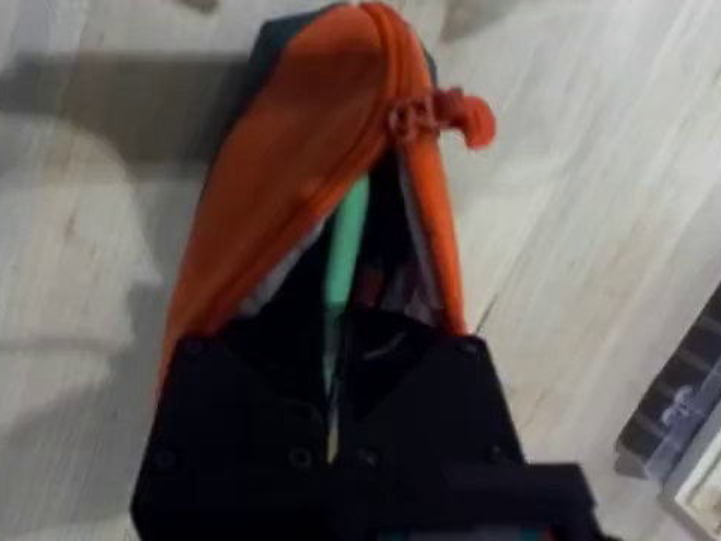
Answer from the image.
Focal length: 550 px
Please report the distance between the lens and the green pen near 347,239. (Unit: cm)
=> Estimated at 18.1cm.
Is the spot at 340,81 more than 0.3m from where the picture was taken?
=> no
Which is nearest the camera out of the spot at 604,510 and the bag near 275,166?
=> The bag near 275,166 is nearer.
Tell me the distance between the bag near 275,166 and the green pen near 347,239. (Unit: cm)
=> They're about 3.7cm apart.
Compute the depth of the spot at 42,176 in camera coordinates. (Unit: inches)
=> Approximately 8.6in.
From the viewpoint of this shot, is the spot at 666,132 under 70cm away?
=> yes
